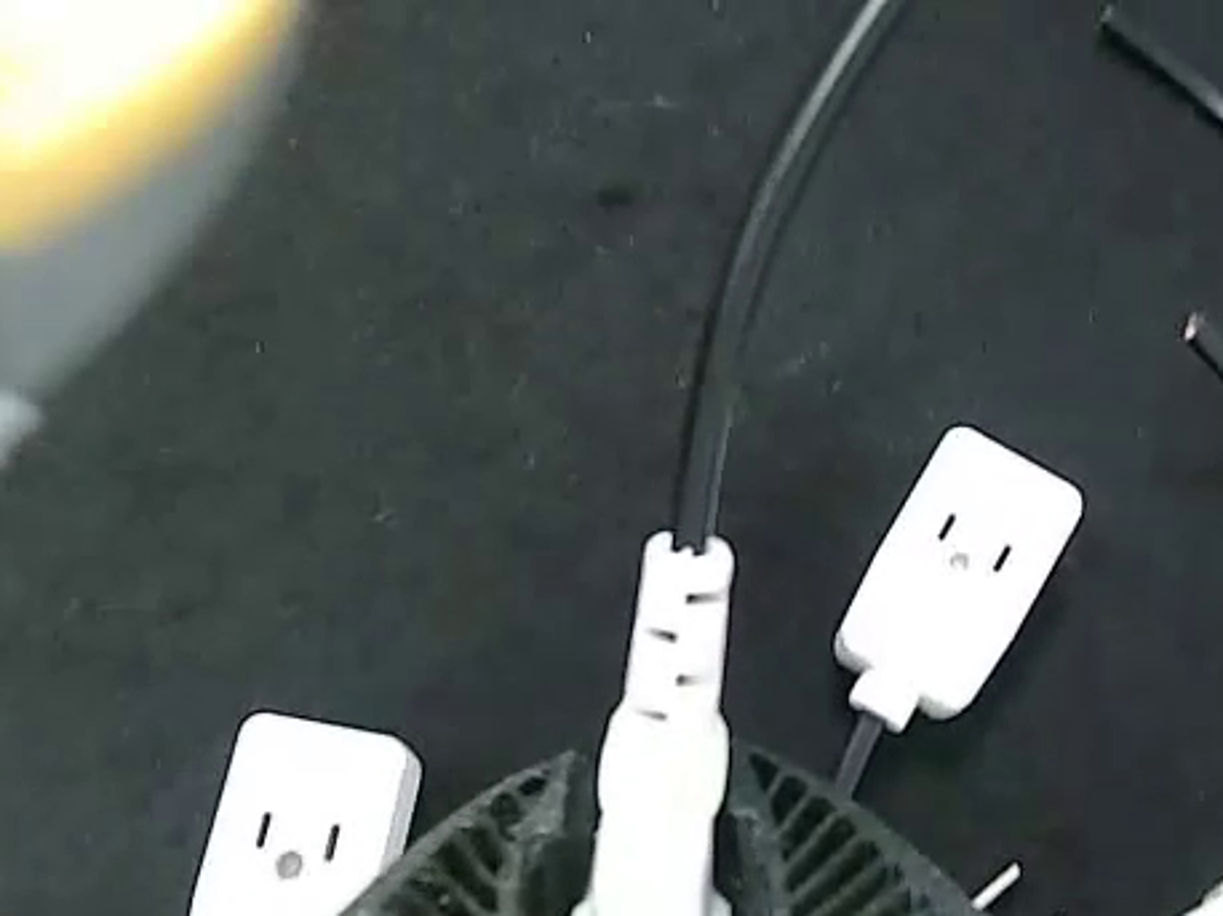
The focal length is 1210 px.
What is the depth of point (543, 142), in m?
0.268
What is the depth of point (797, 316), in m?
0.260
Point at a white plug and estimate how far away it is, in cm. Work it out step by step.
Location: (975, 540)
Edge pixels: (876, 715), (1023, 457)
Span in the image = √((1023 - 876)² + (715 - 457)²) = 297 px
True span ≈ 5.7 cm
Distance from the camera = focal length · true span / span in the image = 1210 · 5.7 / 297 = 23.2 cm
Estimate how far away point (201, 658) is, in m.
0.235
